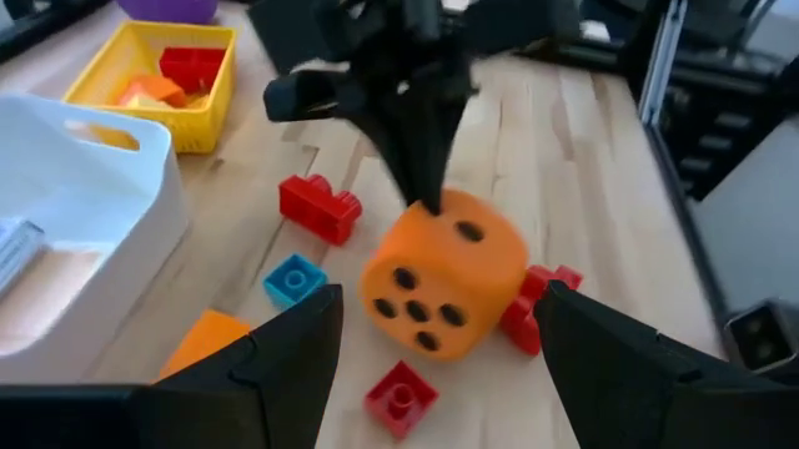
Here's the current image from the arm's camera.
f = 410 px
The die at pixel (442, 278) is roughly 7.9 cm across.
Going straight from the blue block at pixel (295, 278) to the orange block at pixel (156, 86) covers 25.9 cm.
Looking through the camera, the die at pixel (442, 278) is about 21.5 cm away.
